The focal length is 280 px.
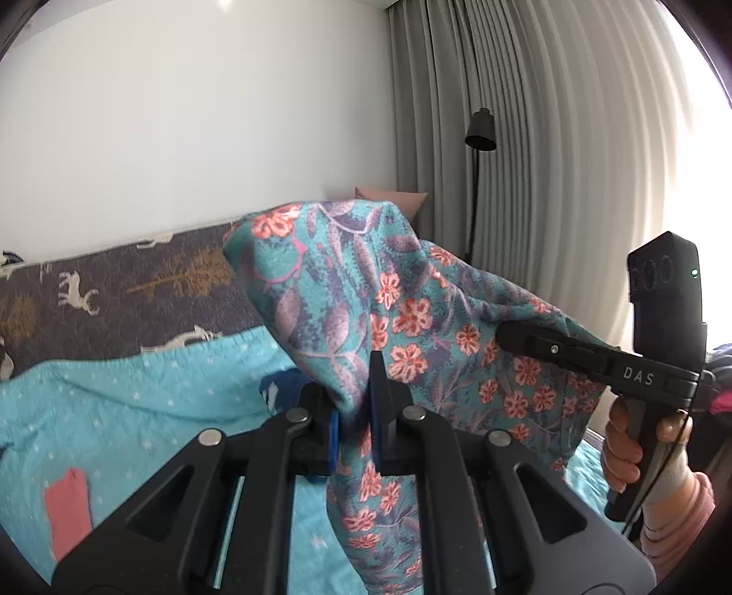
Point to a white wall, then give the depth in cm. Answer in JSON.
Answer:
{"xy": [206, 137], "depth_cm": 97.7}

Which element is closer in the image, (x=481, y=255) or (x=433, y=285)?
(x=433, y=285)

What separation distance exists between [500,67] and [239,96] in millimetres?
1183

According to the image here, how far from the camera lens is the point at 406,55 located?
1238mm

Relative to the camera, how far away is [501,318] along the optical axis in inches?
6.07

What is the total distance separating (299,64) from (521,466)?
1606 mm

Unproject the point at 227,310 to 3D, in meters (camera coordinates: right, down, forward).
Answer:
(-0.439, 0.069, 0.898)

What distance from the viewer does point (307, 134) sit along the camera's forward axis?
1.233 meters

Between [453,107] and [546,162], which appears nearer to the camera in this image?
[546,162]

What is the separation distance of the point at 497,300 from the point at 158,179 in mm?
1273

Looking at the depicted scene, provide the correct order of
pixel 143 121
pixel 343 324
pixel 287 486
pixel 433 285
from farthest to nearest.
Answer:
pixel 143 121 > pixel 433 285 > pixel 343 324 > pixel 287 486

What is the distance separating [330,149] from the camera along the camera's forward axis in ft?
4.351

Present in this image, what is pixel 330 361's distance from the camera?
0.283 feet

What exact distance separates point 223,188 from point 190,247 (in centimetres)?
31.0

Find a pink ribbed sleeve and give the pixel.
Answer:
(676, 526)

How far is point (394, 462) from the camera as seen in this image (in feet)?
0.210

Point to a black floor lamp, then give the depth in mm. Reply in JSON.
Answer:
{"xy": [481, 133], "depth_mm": 864}

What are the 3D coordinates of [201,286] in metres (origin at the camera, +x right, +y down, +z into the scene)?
(-0.554, -0.013, 0.913)

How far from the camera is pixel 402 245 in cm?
14.6

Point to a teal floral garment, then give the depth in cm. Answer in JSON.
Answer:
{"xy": [403, 320], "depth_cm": 14.6}

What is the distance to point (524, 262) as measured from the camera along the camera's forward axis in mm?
1039
